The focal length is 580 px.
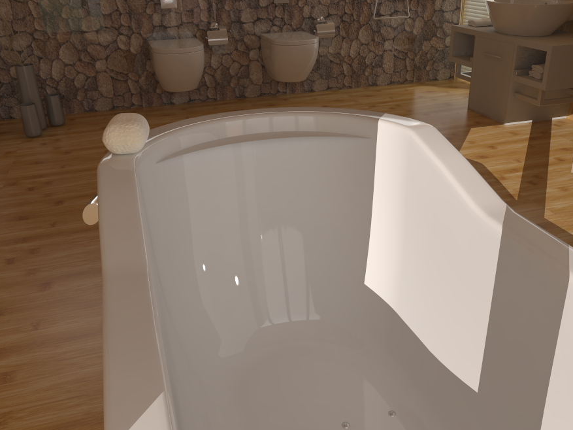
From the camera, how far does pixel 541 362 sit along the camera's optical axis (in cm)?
110

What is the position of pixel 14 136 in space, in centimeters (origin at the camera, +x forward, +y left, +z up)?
(401, 186, 53)

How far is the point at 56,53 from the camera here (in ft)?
14.2

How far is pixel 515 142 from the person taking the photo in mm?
3599

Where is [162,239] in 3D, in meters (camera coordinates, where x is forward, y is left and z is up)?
(1.51, 0.32, -0.06)

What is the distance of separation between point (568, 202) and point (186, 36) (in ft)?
10.1

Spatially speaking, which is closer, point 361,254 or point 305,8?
point 361,254

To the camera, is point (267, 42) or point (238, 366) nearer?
point (238, 366)

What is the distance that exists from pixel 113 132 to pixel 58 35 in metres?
3.38

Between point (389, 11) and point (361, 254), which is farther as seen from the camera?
point (389, 11)

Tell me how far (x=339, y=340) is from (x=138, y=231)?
0.81 metres

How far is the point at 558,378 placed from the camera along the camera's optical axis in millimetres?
1059

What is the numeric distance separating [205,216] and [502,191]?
5.91 ft

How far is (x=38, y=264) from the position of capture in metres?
2.35

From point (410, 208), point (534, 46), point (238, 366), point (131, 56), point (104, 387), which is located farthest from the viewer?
point (131, 56)

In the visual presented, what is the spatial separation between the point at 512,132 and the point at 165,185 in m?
2.94

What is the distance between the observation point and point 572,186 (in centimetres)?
293

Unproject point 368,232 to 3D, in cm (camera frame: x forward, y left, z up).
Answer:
(171, -24, -5)

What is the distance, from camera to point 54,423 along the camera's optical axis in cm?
155

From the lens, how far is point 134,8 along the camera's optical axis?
14.3 feet

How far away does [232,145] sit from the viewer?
1.68 m

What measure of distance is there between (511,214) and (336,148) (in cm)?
60

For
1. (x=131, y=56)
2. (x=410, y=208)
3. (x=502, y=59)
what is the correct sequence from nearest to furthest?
(x=410, y=208), (x=502, y=59), (x=131, y=56)
